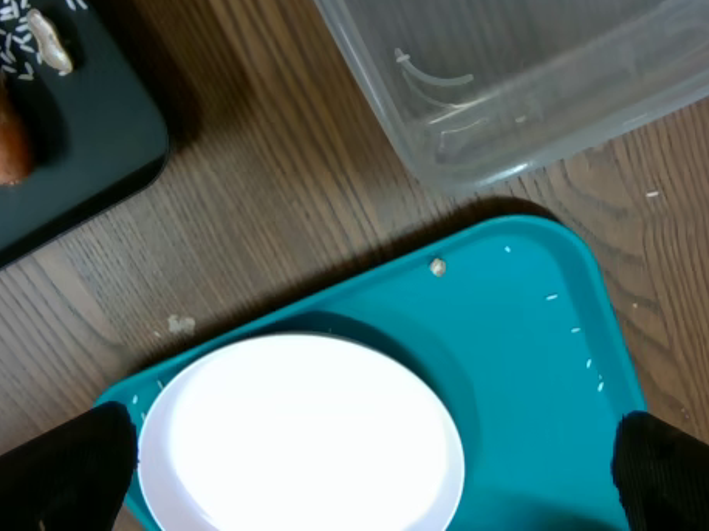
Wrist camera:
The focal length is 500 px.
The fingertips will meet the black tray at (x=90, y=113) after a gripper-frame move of 137mm to the left, 27mm up and 173mm forward.
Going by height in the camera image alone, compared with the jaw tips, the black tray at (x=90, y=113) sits higher.
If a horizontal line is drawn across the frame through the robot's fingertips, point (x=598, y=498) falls below it.
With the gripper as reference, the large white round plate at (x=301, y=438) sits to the left.
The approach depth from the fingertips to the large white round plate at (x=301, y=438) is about 149mm.
